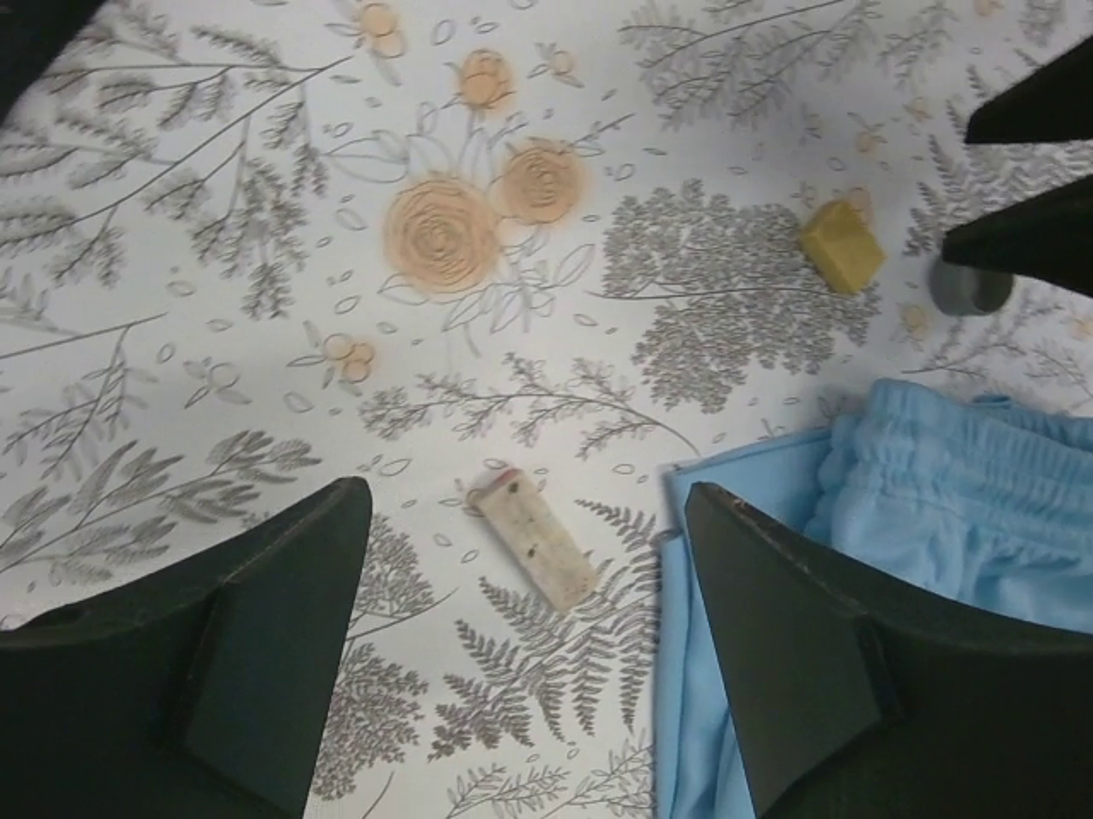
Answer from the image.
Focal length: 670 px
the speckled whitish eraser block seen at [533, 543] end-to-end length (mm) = 57
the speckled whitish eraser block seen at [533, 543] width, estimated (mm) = 20
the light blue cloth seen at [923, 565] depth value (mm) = 245
